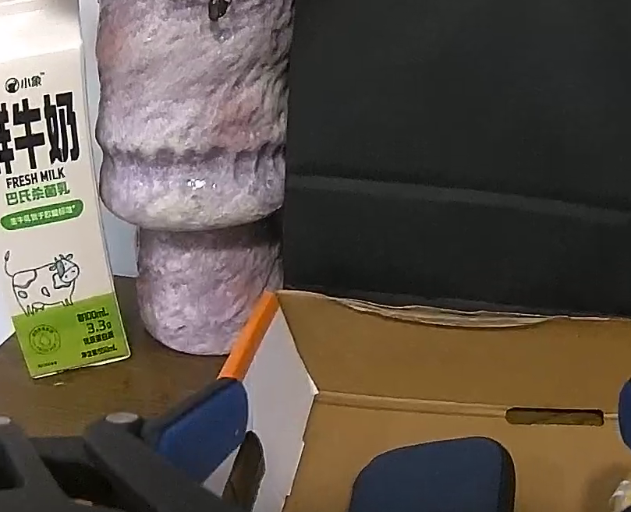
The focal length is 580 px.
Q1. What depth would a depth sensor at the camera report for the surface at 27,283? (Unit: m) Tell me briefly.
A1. From the lens, the surface at 27,283 is about 0.321 m away.

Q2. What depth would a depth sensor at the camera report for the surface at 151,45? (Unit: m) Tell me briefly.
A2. From the lens, the surface at 151,45 is about 0.281 m away.

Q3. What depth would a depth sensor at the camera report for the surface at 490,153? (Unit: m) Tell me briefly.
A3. From the lens, the surface at 490,153 is about 0.277 m away.

